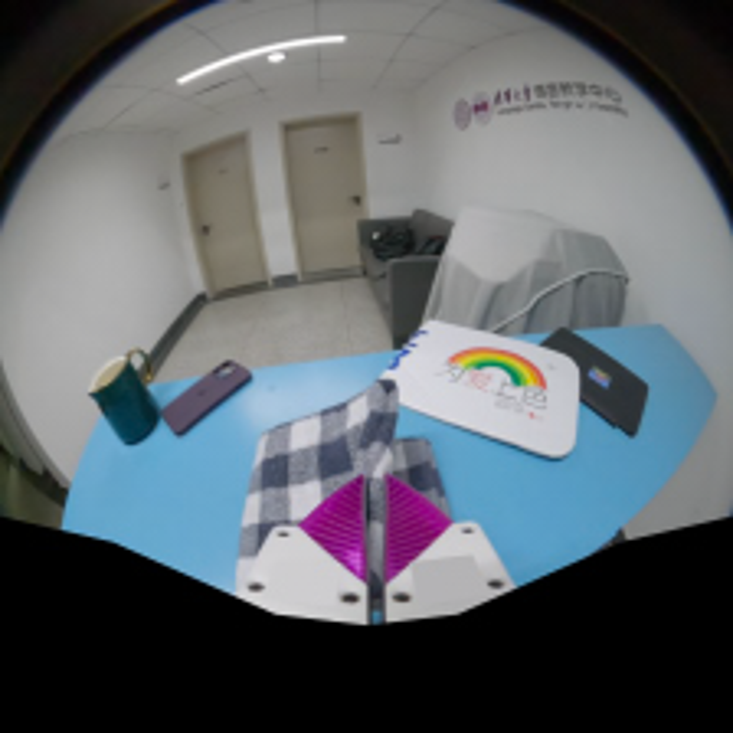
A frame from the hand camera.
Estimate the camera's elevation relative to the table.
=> 10.9 inches
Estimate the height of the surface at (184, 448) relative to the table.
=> 0.0 inches
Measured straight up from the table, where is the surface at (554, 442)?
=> 0.6 inches
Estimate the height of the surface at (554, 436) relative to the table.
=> 0.6 inches
